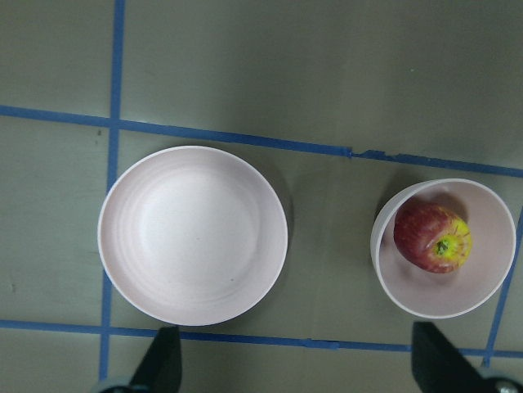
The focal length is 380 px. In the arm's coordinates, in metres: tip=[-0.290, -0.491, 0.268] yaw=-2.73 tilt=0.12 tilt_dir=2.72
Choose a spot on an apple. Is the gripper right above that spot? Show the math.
Apple: pixel (433, 237)
Going straight down, the gripper lands at: (255, 203)
Error right in the image ≈ 0.175 m
Error up in the image ≈ -0.028 m
Image right, in the arm's axes = (cos(yaw), sin(yaw)) = (cos(-2.73), sin(-2.73)) = (-0.916, -0.400)
Image up, in the arm's axes = (-sin(yaw), cos(yaw)) = (0.400, -0.916)
Move = error right × image right + error up × image up = 0.175 × (-0.916, -0.400) + (-0.028) × (0.400, -0.916) = (-0.171, -0.044) m
New position = tip + move = (-0.290, -0.491) + (-0.171, -0.044) = (-0.461, -0.535) m
Length of the move = √((-0.171)² + (-0.044)²) = 0.177 m
Lined up (within 0.02 m)? 0.177 ≥ 0.02, so no
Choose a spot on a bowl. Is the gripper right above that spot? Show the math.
Bowl: pixel (193, 223)
Going straight down, the gripper lands at: (255, 203)
Error right in the image ≈ -0.071 m
Error up in the image ≈ -0.022 m
Image right, in the arm's axes = (cos(yaw), sin(yaw)) = (cos(-2.73), sin(-2.73)) = (-0.916, -0.400)
Image up, in the arm's axes = (-sin(yaw), cos(yaw)) = (0.400, -0.916)
Move = error right × image right + error up × image up = -0.071 × (-0.916, -0.400) + (-0.022) × (0.400, -0.916) = (0.056, 0.049) m
New position = tip + move = (-0.290, -0.491) + (0.056, 0.049) = (-0.234, -0.442) m
Length of the move = √(0.056² + 0.049²) = 0.074 m
Lined up (within 0.02 m)? 0.074 ≥ 0.02, so no
